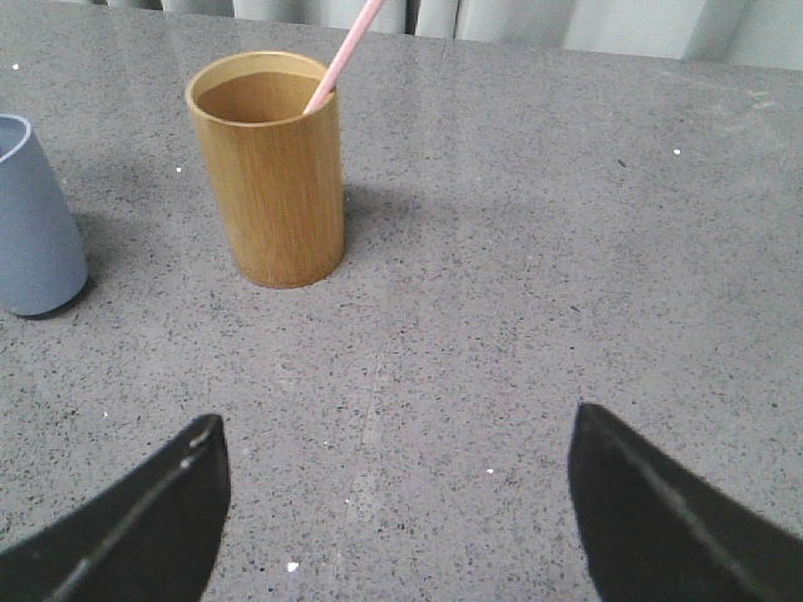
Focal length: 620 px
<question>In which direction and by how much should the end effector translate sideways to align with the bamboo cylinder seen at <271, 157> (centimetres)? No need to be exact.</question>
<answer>7 centimetres left</answer>
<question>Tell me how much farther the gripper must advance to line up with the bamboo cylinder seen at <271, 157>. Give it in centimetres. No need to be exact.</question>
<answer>24 centimetres</answer>
